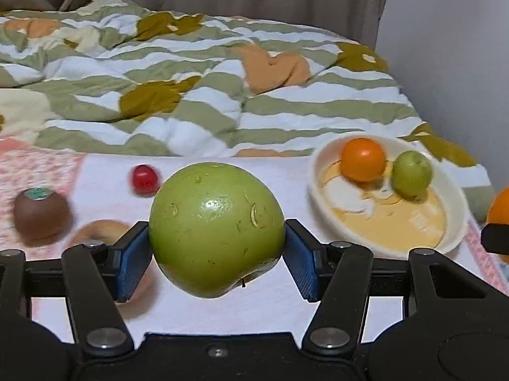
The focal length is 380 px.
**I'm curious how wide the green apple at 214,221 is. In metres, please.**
Roughly 0.047 m.

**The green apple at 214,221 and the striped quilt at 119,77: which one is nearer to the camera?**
The green apple, it seems.

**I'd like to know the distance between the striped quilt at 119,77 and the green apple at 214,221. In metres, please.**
Close to 0.842 m.

